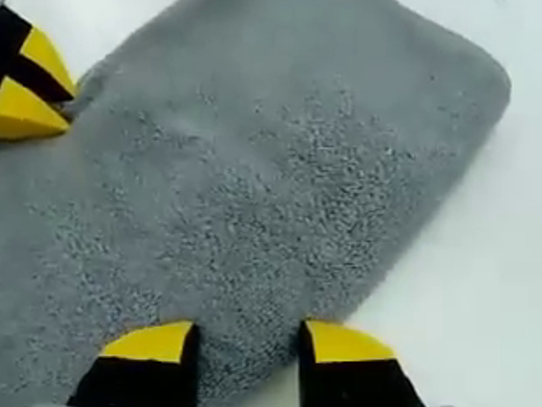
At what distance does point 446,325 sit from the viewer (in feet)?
0.448

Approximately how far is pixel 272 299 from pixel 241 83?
101 mm

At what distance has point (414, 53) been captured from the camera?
18.1 centimetres

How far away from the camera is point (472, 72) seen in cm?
17.4

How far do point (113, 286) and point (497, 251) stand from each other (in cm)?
16.7

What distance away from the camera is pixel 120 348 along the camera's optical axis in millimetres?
91

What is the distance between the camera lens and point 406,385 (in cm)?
7.7

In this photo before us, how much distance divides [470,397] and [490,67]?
167mm

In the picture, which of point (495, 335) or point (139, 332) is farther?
point (495, 335)

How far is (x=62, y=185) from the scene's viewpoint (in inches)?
5.71

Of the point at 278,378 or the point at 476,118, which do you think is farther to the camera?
the point at 476,118

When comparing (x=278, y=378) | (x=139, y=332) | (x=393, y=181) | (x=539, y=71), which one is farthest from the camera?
(x=539, y=71)

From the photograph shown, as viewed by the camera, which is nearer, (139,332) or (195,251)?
(139,332)

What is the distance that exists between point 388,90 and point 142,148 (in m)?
0.119

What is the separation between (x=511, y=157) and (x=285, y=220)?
14.1cm

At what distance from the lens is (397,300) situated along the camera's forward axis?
14.2 cm

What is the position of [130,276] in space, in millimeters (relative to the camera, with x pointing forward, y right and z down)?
(129, -51, 28)

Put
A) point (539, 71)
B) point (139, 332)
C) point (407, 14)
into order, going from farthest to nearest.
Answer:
point (539, 71)
point (407, 14)
point (139, 332)

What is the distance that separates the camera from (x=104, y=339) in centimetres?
11.7

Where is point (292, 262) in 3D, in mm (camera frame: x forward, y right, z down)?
(135, 8, 21)

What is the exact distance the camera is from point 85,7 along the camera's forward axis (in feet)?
0.778

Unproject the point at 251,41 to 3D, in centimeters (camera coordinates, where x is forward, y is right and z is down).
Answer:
(18.2, -0.9, -8.5)

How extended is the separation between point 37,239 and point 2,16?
11.7 cm
